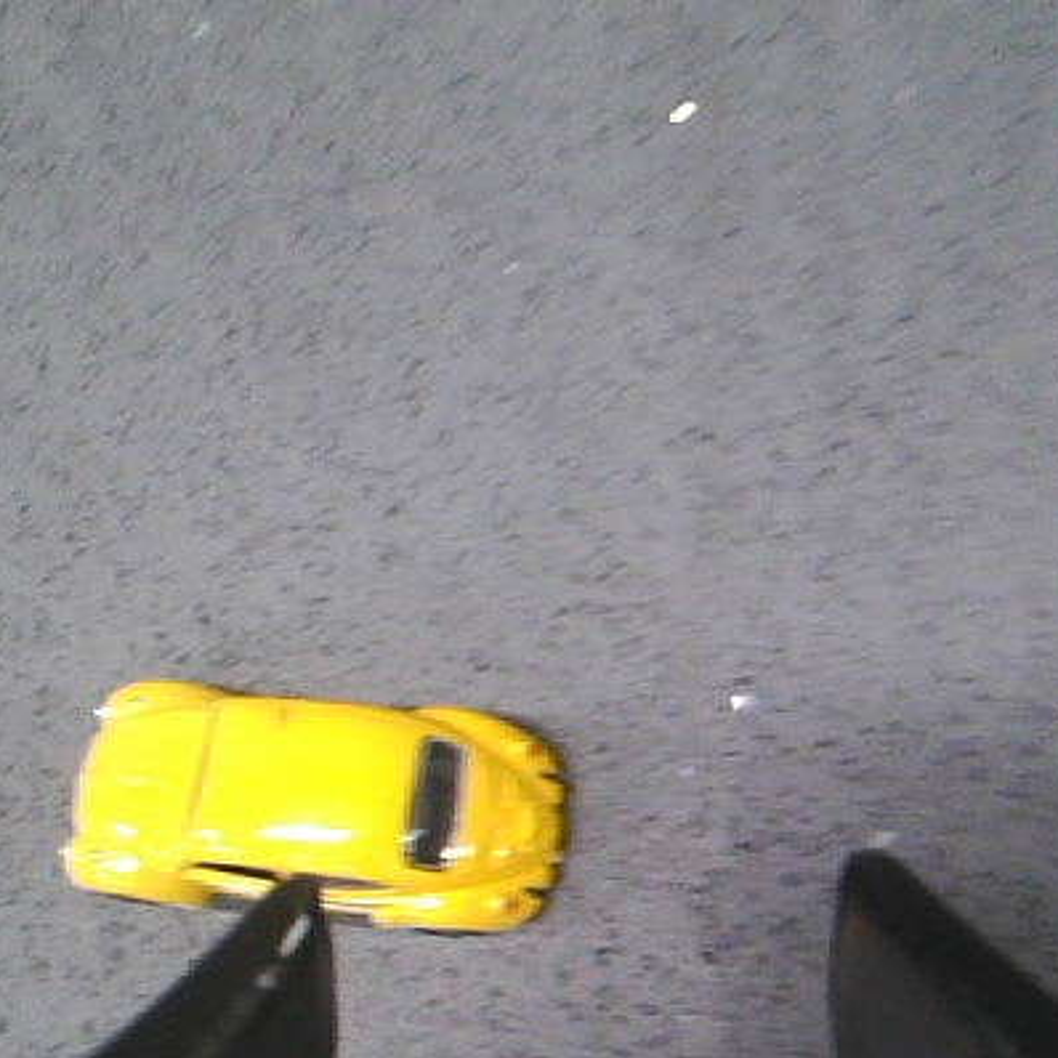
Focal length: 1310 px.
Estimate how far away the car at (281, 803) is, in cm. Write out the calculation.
True size ≈ 10.2 cm
Opposite edges: (79, 785), (561, 830)
Size in the image = √((561 - 79)² + (830 - 785)²) = 484 px
Depth = focal length × true size / size in the image = 1310 × 10.2 / 484 = 27.6 cm
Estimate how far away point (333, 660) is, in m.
0.309
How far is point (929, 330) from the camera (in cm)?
31.8
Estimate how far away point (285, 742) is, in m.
0.262
